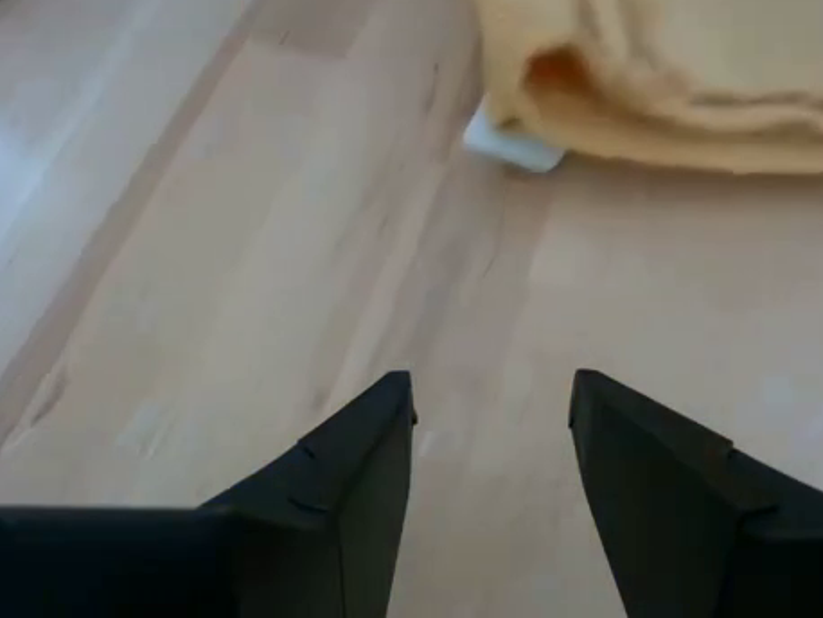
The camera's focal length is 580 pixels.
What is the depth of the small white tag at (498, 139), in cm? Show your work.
Physical size ~ 3.1 cm
Edges: (471, 121), (546, 170)
Apparent size = sqrt((546 - 471)**2 + (170 - 121)**2) = 90 px
Distance = focal length * physical size / apparent size = 580 * 3.1 / 90 = 20.0 cm
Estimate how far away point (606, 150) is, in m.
0.18
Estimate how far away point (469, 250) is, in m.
0.18
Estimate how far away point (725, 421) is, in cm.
15.9
